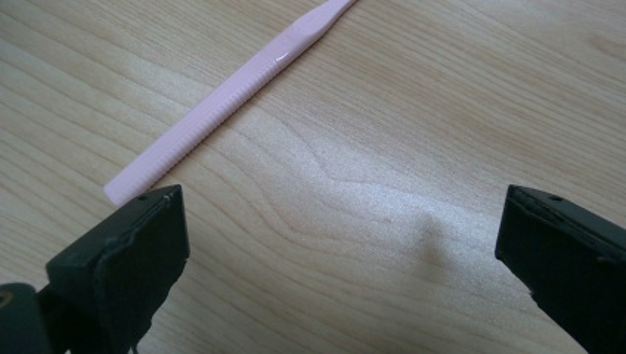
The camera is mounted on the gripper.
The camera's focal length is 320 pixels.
<question>Give me the depth of pixel (x=303, y=140).
A) 8.6cm
B) 13.3cm
C) 20.6cm</question>
<answer>B)</answer>
<question>Where along the depth axis is the pink handle at (x=229, y=96), counting from the camera?
A) 13.1cm
B) 27.5cm
C) 6.2cm</question>
<answer>A)</answer>
<question>Range to pixel (x=530, y=186)?
A) 12.6cm
B) 4.6cm
C) 20.8cm
D) 7.6cm</question>
<answer>A)</answer>
<question>Work out how far pixel (x=606, y=43) is from the camera's viewpoint.
A) 28.2cm
B) 13.8cm</question>
<answer>B)</answer>
